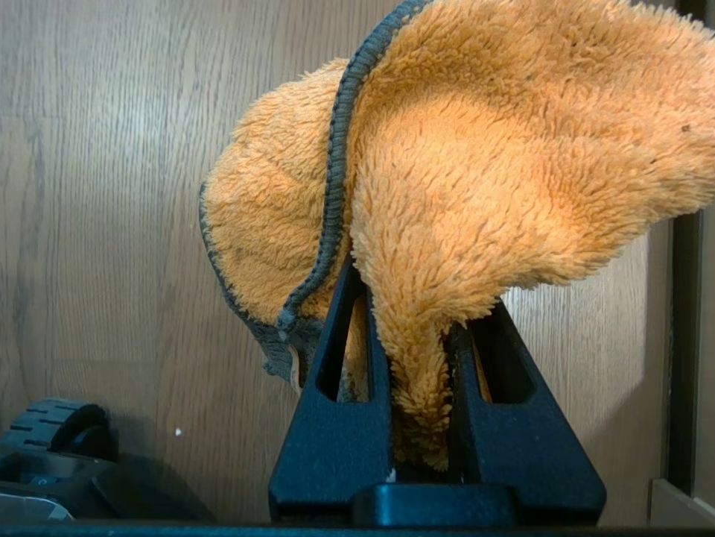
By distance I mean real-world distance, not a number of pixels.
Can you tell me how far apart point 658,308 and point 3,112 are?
86.3 cm

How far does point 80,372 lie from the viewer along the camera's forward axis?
1.950ft

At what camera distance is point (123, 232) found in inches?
23.49

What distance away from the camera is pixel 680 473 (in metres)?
0.55

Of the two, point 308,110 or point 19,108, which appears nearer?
point 308,110

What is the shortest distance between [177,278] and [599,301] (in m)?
0.53

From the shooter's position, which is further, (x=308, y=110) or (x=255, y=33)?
(x=255, y=33)

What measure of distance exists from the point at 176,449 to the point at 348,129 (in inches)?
23.33

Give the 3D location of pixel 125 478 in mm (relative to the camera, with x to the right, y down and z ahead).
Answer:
(-199, 179, 407)

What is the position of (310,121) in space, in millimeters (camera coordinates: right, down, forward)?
(-12, -37, 120)

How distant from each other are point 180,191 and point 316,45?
0.25 metres

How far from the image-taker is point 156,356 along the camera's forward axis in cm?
59.4

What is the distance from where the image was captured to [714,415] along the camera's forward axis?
0.50 m

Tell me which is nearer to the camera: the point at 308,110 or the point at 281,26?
the point at 308,110

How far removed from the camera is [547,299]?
590mm

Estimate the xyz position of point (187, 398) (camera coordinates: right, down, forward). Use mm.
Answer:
(-212, 161, 592)

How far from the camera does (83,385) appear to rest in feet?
1.95

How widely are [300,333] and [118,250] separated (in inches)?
21.46

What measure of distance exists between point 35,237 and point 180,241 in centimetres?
18.2

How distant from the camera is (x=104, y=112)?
59.9 cm

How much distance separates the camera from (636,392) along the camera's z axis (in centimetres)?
58.9
